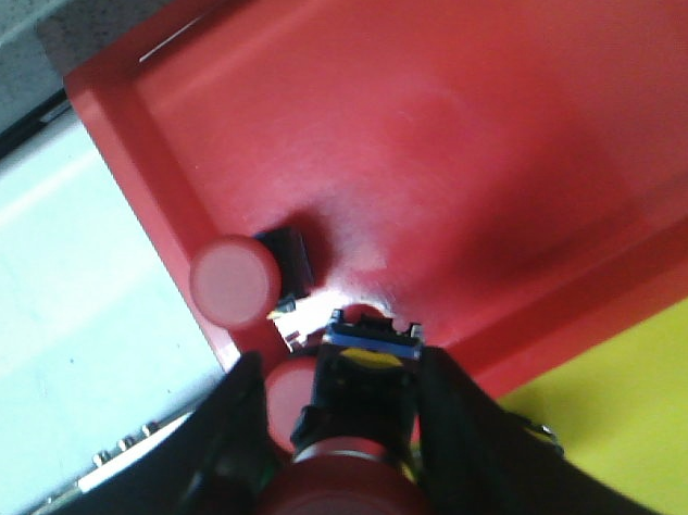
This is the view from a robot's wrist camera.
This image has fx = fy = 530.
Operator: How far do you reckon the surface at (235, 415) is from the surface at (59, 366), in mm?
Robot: 276 mm
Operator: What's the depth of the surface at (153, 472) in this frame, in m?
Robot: 0.071 m
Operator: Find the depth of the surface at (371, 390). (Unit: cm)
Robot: 11.0 cm
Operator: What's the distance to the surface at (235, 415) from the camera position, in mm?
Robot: 87 mm
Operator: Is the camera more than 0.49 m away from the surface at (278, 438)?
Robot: no
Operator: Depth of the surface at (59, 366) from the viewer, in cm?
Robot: 31.6 cm
